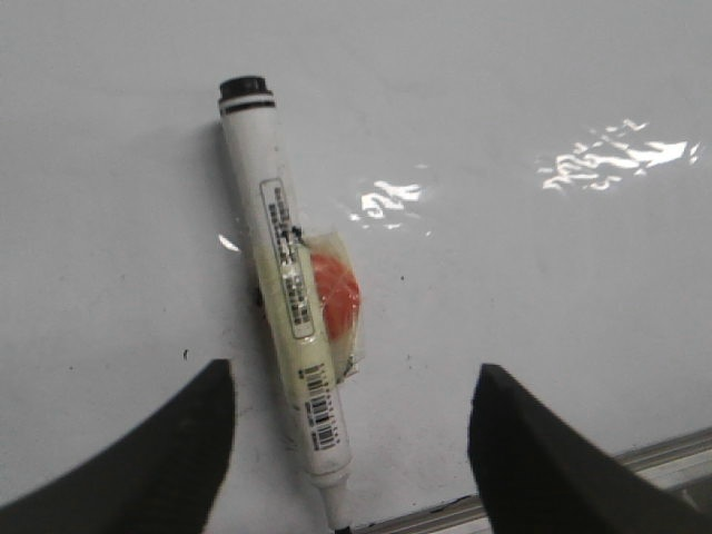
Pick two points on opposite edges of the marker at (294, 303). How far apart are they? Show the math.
Real size ~ 1.5 cm
Opposite edges: (266, 310), (318, 298)
Size in the image = sqrt((318 - 266)**2 + (310 - 298)**2) = 53 px
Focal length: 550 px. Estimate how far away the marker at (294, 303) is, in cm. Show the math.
Depth = focal length * real size / size in the image = 550 * 1.5 / 53 = 15.6 cm
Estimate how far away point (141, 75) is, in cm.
15.9
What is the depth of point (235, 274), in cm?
17.2
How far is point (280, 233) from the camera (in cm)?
15.4
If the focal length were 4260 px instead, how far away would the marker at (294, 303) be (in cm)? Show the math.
Depth = focal length * real size / size in the image = 4260 * 1.5 / 53 = 120.6 cm
